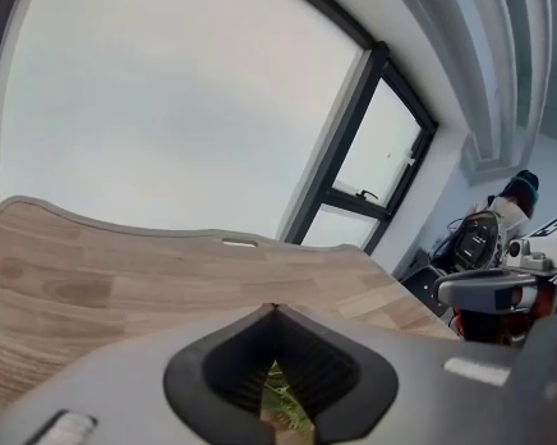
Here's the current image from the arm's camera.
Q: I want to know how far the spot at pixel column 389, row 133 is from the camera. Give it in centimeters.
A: That's 116.2 centimeters.
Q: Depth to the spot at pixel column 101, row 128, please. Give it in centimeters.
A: It's roughly 53.8 centimeters from the lens.
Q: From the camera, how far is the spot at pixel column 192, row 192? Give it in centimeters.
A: About 84.7 centimeters.
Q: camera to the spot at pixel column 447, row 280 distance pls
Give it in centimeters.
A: It's about 15.6 centimeters away.
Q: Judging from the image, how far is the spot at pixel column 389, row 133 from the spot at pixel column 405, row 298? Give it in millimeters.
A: They're about 1070 millimeters apart.
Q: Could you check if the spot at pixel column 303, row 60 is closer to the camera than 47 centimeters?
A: No.
